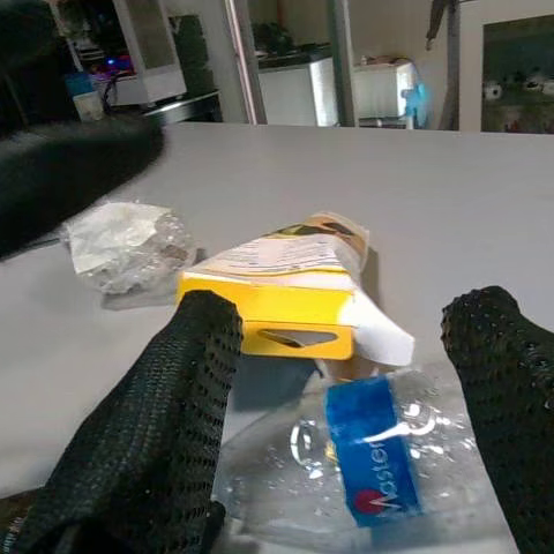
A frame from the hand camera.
Question: Is the blue label too wide for the fingers, given they open to 5 centimetres?
Answer: no

Question: Toward which side of the image, left or right, must the bottle move to be horizontally centred?
Answer: left

Question: hey, quick one: which side does the blue label need to scoot toward to be centred horizontally in the picture?
Answer: left

